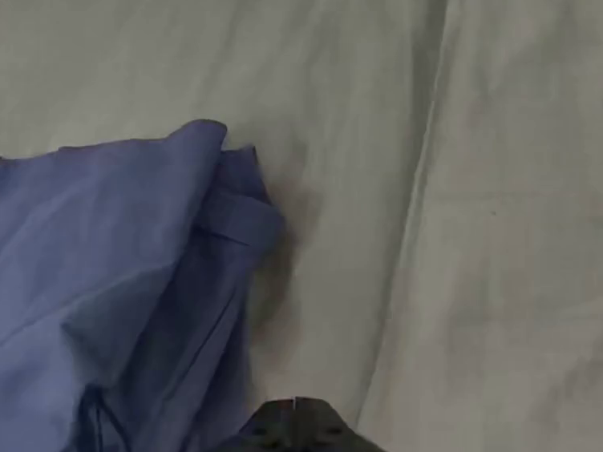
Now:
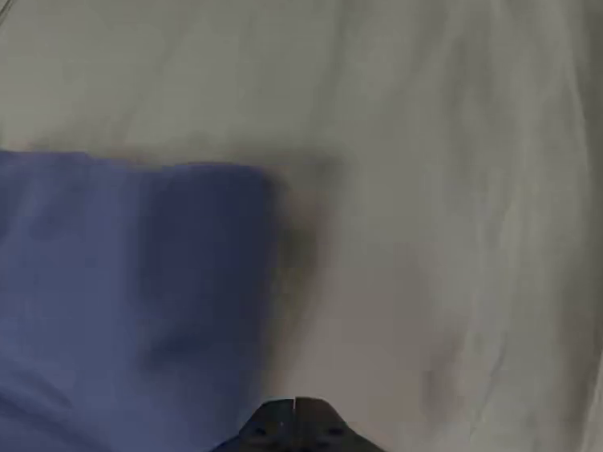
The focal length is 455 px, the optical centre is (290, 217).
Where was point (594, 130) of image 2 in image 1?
[421, 78]
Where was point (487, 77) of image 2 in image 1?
[337, 47]
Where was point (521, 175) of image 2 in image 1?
[354, 116]
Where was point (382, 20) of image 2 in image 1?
[263, 12]
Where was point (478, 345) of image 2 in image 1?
[311, 243]
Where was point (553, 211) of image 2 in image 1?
[378, 141]
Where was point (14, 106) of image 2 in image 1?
out of view
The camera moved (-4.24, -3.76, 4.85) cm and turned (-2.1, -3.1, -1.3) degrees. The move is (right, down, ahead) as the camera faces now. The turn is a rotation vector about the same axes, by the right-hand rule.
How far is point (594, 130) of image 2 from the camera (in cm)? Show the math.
In image 1: (421, 78)
Lens distortion: too large to triangulate
Depth by eye: about 14.7 cm
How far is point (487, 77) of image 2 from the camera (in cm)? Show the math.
In image 1: (337, 47)
Lens distortion: too large to triangulate
Depth by eye: about 17.0 cm
